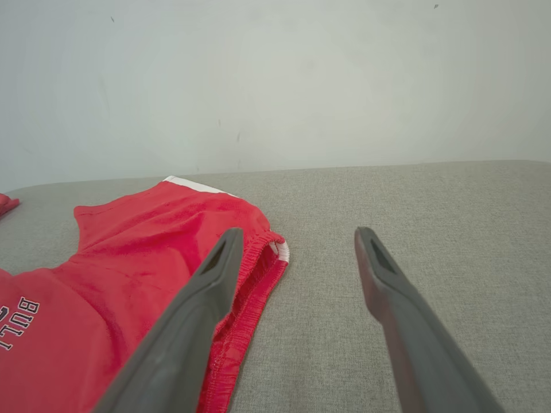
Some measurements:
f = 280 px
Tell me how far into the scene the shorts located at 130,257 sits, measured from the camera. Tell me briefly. About 29.4 centimetres from the camera.
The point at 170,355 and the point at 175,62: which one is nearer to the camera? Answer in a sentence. The point at 170,355 is closer.
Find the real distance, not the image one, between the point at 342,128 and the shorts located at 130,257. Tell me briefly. Just about 42.1 centimetres.
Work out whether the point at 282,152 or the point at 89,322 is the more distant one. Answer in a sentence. The point at 282,152 is farther.
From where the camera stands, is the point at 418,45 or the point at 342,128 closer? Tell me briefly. the point at 418,45
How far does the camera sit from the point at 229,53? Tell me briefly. Maybe 50.9 centimetres.
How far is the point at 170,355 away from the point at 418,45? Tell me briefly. 53.9 centimetres
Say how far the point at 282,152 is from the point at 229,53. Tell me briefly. Roughly 20.8 centimetres.
